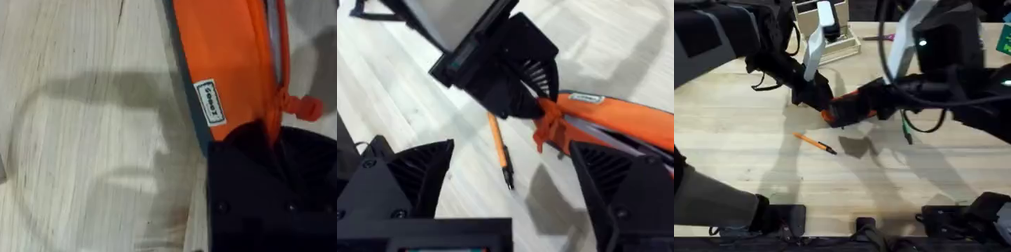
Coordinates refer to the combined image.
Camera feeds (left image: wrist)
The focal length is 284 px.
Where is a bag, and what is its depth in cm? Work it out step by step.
Position in the image: (227, 57)
Edges: (188, 67), (288, 35)
Span in the image = √((288 − 188)² + (67 − 35)²) = 105 px
Actual span ≈ 7.3 cm
Distance from the camera = focal length × actual span ÷ span in the image = 284 × 7.3 ÷ 105 = 19.7 cm
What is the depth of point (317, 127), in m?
0.293
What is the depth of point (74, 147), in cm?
25.5
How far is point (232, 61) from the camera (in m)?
0.194
